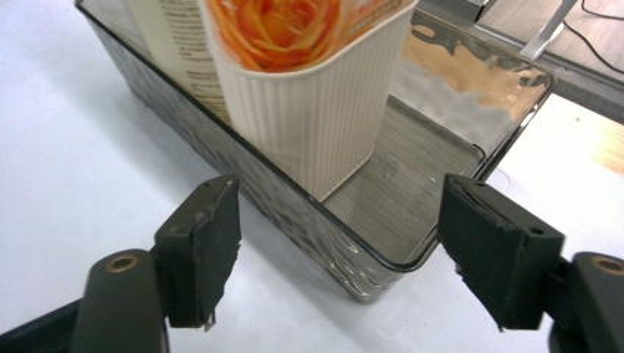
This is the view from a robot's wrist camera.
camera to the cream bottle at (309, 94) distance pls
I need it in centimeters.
12.3 cm.

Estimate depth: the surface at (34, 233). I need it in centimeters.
20.3 cm.

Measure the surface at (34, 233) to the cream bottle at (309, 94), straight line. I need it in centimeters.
20.5 cm.

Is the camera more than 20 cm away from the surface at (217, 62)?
No.

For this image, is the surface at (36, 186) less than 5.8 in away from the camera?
No.

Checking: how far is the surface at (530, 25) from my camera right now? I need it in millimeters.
1427 mm.

